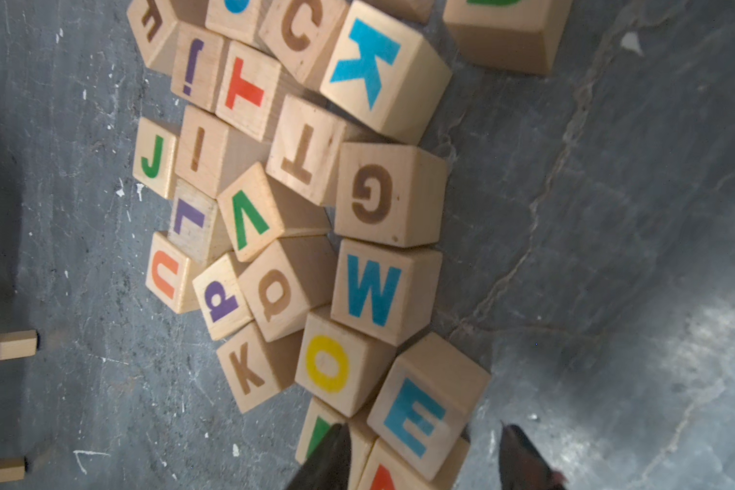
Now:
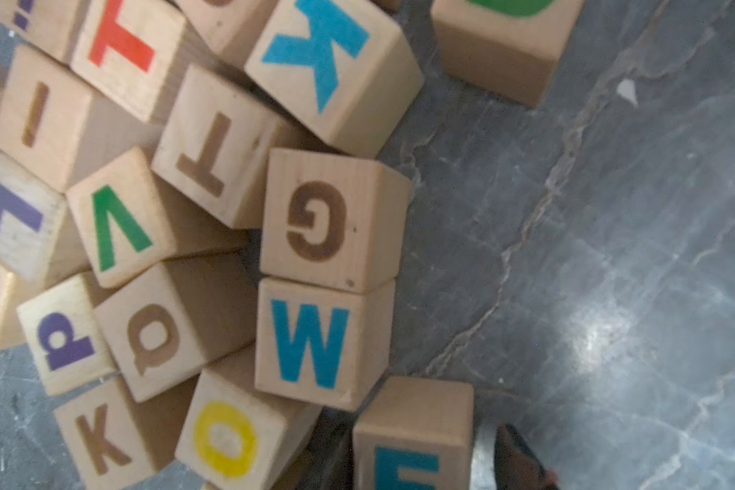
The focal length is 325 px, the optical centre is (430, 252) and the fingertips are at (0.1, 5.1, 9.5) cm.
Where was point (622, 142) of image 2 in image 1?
[631, 89]
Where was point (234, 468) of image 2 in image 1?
[334, 385]
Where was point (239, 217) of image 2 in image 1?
[323, 197]
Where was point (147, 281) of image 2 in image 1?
[268, 254]
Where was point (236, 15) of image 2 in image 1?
[312, 54]
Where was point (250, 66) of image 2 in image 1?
[323, 88]
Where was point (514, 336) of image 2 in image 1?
[547, 277]
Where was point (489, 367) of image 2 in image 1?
[528, 306]
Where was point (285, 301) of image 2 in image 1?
[357, 256]
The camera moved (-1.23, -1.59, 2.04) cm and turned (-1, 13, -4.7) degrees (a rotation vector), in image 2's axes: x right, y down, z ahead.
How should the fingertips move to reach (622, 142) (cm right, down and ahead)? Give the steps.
Match in image 1: (631, 89)
Lens distortion: small
Without the rotation = (631, 89) rotated by (1, -13, 4.7) degrees = (553, 112)
Disparity in x = 553 − 622 = -69 px
Pixels from centre = 553 − 430 = 123 px
Depth = (focal length × move right − pixels from centre × move ahead) ÷ disparity = (325 × (-1.23) − 123 × 2.04) ÷ (-69) = (-399.75 − 250.92) ÷ (-69) = -650.67 ÷ (-69) = 9.4 cm
Right of the camera ≈ 5.6 cm
Down from the camera ≈ -3.0 cm
Offset = (right, down, depth) − fingertips = (5.6, -3.0, 9.4) − (0.1, 5.1, 9.5) = (5.5, -8.1, -0.1) cm
Would closing now pinch that exact spot? no
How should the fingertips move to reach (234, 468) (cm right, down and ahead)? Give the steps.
Match in image 1: (334, 385)
Lens distortion: small
Without the rotation = (334, 385) rotated by (1, -13, 4.7) degrees = (236, 380)
Disparity in y = 380 − 468 = -88 px
Pixels from centre = 380 − 252 = 128 px
Depth = (focal length × move down − pixels from centre × move ahead) ÷ disparity = (325 × (-1.59) − 128 × 2.04) ÷ (-88) = (-516.75 − 261.12) ÷ (-88) = -777.87 ÷ (-88) = 8.8 cm
Right of the camera ≈ -5.3 cm
Down from the camera ≈ 5.5 cm
Offset = (right, down, depth) − fingertips = (-5.3, 5.5, 8.8) − (0.1, 5.1, 9.5) = (-5.4, 0.4, -0.7) cm
Would closing now pinch that exact spot? no
